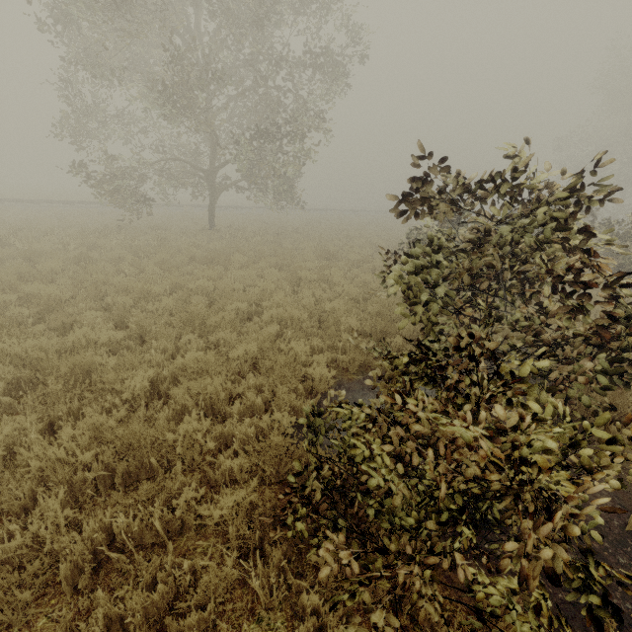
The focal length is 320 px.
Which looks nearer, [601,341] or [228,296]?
[601,341]

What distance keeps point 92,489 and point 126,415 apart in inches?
40.1

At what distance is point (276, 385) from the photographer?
4559mm

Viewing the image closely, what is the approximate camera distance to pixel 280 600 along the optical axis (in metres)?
2.59

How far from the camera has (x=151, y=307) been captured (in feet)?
23.4

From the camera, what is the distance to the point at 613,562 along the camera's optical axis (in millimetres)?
3090

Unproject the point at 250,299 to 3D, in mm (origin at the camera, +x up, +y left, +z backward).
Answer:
(439, 1770, -8516)

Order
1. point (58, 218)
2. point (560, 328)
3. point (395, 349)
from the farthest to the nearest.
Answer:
1. point (58, 218)
2. point (395, 349)
3. point (560, 328)

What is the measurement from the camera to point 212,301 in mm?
8977

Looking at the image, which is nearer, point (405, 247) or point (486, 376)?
point (486, 376)

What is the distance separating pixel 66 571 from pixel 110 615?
585 millimetres

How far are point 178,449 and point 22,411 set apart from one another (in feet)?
8.53

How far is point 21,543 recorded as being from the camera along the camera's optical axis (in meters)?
2.59

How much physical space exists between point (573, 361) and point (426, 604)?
3.15 m

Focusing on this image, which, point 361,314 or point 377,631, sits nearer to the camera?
point 377,631

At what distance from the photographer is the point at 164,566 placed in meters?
2.66

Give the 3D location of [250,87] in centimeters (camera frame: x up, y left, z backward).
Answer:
(1205, 346, -1666)

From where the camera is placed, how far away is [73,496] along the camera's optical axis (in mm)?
3273

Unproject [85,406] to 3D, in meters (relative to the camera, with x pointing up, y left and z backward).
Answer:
(-1.20, 3.07, -4.21)

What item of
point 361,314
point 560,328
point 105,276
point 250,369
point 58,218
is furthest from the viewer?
point 58,218

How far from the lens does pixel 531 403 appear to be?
6.07 ft

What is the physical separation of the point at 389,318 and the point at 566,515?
276 inches
